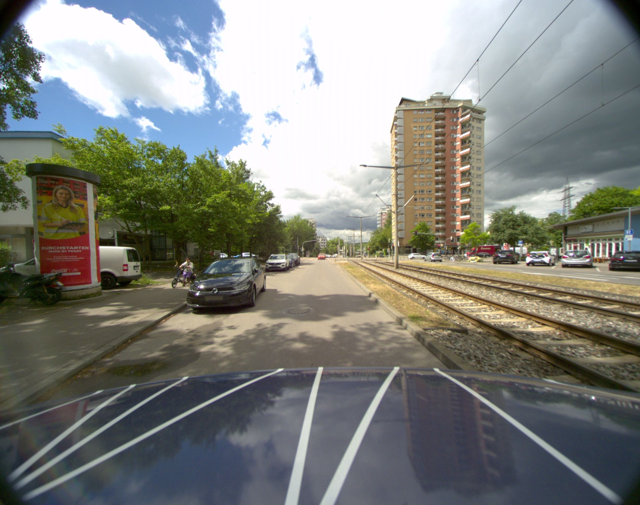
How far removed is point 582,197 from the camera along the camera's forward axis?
46035 mm

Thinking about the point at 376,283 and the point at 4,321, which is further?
the point at 376,283

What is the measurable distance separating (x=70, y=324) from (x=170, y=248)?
85.2 ft

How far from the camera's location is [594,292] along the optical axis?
7753 mm

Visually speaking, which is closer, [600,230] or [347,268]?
[347,268]

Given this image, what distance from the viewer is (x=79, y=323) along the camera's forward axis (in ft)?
17.2

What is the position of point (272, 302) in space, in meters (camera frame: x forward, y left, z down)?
(7.69, 1.68, 1.61)

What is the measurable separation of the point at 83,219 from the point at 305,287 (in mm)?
8229

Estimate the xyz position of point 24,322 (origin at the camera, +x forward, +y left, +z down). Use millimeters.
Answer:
(5251, 6937, 1587)

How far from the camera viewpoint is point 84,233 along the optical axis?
287 inches

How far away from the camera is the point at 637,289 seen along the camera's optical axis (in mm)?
8086

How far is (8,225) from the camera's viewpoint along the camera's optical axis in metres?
16.3

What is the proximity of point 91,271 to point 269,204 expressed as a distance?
27699 millimetres

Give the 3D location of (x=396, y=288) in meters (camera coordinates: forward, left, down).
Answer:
(10.09, -3.36, 1.51)

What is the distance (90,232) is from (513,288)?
54.6ft

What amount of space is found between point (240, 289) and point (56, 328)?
12.9ft

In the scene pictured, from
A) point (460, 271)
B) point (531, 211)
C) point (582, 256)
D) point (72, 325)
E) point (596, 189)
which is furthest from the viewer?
point (596, 189)

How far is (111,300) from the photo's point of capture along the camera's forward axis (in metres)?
7.66

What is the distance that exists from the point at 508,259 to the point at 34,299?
118 ft

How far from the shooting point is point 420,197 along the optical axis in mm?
78294

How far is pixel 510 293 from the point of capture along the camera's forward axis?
8.52 m

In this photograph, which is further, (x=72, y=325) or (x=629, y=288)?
(x=629, y=288)

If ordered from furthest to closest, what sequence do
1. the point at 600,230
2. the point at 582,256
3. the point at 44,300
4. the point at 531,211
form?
the point at 531,211 → the point at 600,230 → the point at 582,256 → the point at 44,300
